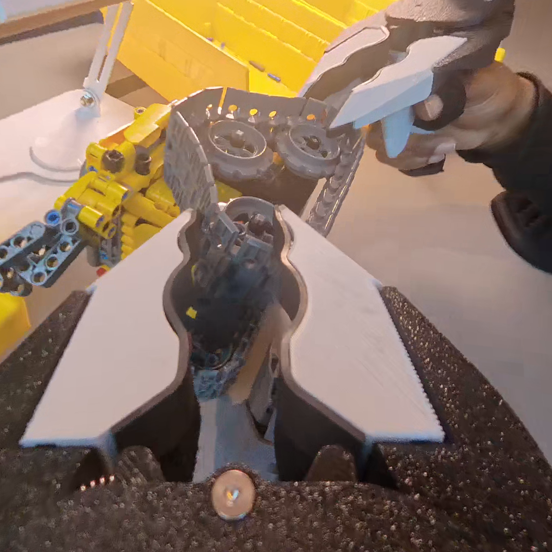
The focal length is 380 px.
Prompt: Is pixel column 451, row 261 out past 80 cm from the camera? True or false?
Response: false

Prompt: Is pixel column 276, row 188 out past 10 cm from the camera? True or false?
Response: true

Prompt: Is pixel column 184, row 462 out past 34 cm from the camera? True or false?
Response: false

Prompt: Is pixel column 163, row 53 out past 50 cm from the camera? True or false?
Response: false

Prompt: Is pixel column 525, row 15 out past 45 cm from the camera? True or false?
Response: true

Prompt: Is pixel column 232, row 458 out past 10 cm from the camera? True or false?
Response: true

